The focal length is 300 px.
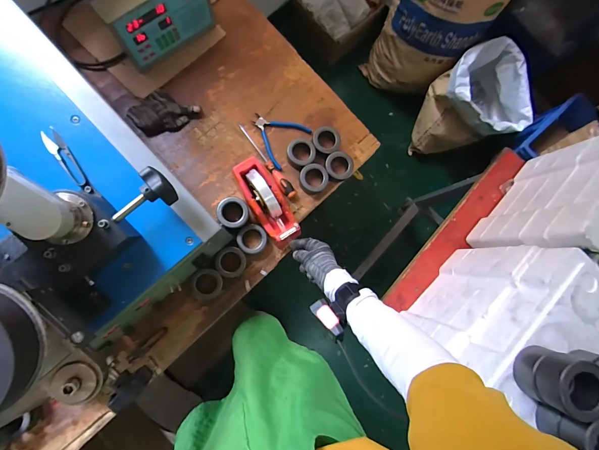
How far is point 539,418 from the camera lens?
403mm

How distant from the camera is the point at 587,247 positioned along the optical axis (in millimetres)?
450

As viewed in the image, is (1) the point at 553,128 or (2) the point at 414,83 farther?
(2) the point at 414,83

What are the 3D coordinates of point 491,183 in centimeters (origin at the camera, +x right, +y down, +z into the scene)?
(48.1, -10.4, 74.0)

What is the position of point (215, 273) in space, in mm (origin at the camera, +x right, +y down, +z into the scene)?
(-185, 107, 651)

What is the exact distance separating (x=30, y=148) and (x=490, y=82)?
1521mm

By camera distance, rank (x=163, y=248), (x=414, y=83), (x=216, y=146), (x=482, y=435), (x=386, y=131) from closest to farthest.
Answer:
1. (x=482, y=435)
2. (x=163, y=248)
3. (x=216, y=146)
4. (x=414, y=83)
5. (x=386, y=131)

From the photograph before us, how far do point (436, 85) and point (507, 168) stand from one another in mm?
676

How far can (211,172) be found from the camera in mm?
711

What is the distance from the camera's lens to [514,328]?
0.431 metres

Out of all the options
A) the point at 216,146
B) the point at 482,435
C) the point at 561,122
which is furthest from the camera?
the point at 561,122

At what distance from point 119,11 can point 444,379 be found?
31.45 inches

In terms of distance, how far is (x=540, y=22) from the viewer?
5.205ft

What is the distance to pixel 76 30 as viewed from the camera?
0.696m

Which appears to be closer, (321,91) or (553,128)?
(321,91)

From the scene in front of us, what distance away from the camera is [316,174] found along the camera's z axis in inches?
28.61

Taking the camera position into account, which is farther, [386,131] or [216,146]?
[386,131]

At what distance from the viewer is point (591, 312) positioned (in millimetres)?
431

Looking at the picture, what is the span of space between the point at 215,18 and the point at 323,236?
913mm

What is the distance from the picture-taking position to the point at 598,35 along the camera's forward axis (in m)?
1.338

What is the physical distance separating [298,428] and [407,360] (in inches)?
6.61

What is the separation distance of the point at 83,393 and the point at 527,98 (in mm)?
1515

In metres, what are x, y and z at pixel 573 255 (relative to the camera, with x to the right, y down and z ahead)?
(0.407, 0.045, 0.438)
